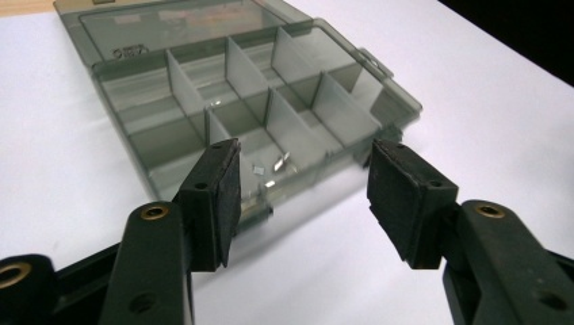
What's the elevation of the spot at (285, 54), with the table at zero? around 2.6 cm
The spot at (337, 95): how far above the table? around 3.5 cm
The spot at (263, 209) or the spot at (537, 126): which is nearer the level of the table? the spot at (537, 126)
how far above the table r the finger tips around 8.7 cm
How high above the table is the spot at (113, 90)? around 1.7 cm
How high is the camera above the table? around 17.5 cm
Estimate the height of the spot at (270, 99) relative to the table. around 3.4 cm
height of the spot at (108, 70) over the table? around 3.6 cm
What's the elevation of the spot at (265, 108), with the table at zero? around 2.4 cm
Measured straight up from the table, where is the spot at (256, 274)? around 0.0 cm
